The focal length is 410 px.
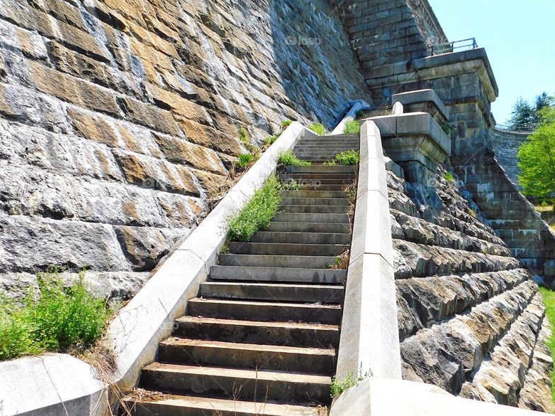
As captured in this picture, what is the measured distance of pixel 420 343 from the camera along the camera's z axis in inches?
161

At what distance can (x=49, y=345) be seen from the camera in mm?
3137

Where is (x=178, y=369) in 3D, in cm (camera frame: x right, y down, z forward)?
(-90, 148, 372)

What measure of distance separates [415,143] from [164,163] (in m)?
4.77

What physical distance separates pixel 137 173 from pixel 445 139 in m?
6.39

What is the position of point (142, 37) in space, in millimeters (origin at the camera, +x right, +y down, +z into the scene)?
(-2053, -2598, 6466)

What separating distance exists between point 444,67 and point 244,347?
623 inches

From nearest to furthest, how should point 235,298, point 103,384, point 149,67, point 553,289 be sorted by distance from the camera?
point 103,384 < point 235,298 < point 149,67 < point 553,289

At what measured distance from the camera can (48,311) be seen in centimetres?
329

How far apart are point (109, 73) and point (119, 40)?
787 millimetres

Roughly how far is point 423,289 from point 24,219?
14.0 ft

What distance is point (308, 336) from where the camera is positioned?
13.0ft

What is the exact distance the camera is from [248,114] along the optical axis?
8.55 meters

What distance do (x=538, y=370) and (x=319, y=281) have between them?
4822 mm

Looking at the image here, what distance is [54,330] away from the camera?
3.22 metres

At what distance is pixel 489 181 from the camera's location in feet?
48.7

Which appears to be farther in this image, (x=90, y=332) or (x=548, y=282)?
(x=548, y=282)

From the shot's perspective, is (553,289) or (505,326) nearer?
(505,326)

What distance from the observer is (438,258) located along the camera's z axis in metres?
6.13

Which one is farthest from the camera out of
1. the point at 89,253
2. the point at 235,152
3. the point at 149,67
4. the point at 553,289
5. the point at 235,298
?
the point at 553,289

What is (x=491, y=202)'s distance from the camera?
48.6ft

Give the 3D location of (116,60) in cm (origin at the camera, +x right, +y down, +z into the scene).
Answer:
(-217, -199, 570)

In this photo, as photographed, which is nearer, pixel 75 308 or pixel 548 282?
pixel 75 308
